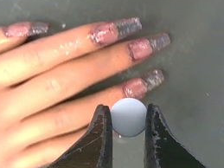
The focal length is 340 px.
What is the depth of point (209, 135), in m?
0.19
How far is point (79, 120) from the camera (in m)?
0.18
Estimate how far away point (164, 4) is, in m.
0.19
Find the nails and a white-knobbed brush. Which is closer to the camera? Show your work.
Nails: at (129, 27), depth ≈ 16.8 cm
White-knobbed brush: at (129, 116), depth ≈ 13.2 cm
Comparison: 13.2 < 16.8
Closer: white-knobbed brush
